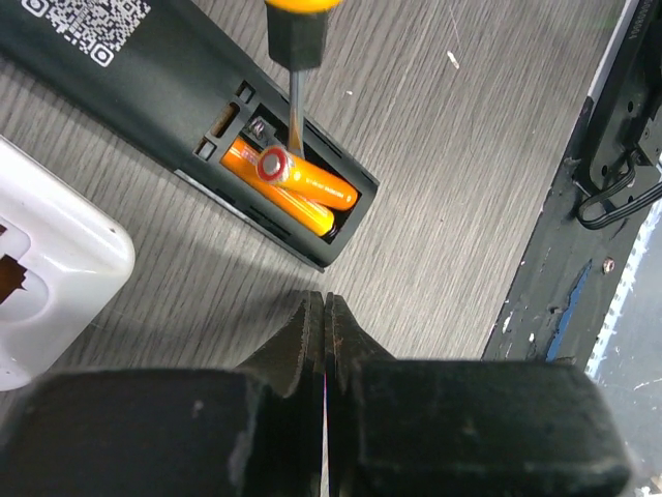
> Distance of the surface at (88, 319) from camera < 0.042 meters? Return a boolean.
false
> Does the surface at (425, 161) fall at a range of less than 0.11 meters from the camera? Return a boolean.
false
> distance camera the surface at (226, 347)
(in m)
~0.140 meters
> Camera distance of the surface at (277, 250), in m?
~0.143 meters
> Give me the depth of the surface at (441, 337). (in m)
~0.196 meters
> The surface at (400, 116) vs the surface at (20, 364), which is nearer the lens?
the surface at (20, 364)
